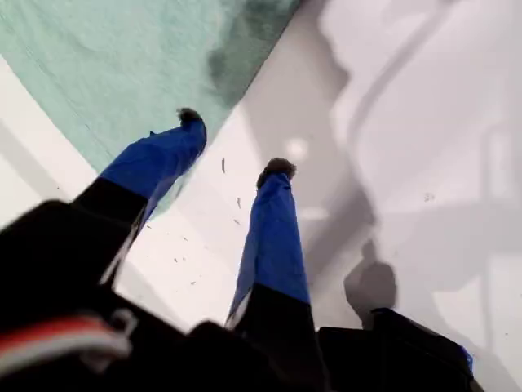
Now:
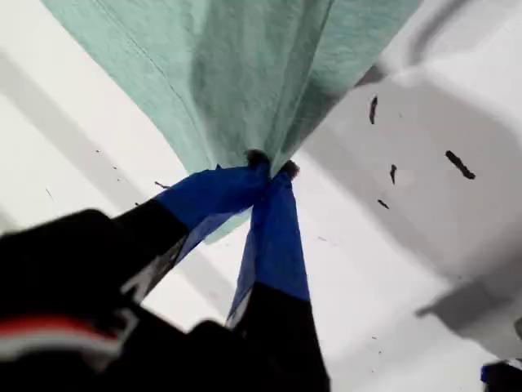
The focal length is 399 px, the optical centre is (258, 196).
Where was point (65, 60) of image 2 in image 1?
[32, 117]
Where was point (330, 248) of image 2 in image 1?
[205, 244]
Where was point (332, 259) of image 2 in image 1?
[207, 252]
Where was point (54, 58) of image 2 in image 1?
[24, 116]
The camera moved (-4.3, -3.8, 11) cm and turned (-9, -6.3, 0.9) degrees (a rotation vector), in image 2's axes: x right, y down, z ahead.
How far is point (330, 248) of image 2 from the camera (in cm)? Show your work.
In image 1: (205, 244)
Lens distortion: small
With the camera's turn undone = (205, 244) rotated by (9, 6.3, -0.9) degrees = (250, 181)
Disparity in x = 250 - 330 = -80 px
Pixels from centre = 250 - 258 = -8 px
Depth = (focal length * move right - pixels from centre * move ahead) / disparity = (399 * (-4.3) - (-8) * 11) / (-80) = (-1715.7 - (-88)) / (-80) = -1627.7 / (-80) = 20.3 cm
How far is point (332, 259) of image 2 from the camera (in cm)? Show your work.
In image 1: (207, 252)
Lens distortion: small
With the camera's turn undone = (207, 252) rotated by (9, 6.3, -0.9) degrees = (252, 189)
Disparity in x = 252 - 332 = -80 px
Pixels from centre = 252 - 258 = -6 px
Depth = (focal length * move right - pixels from centre * move ahead) / disparity = (399 * (-4.3) - (-6) * 11) / (-80) = (-1715.7 - (-66)) / (-80) = -1649.7 / (-80) = 20.6 cm
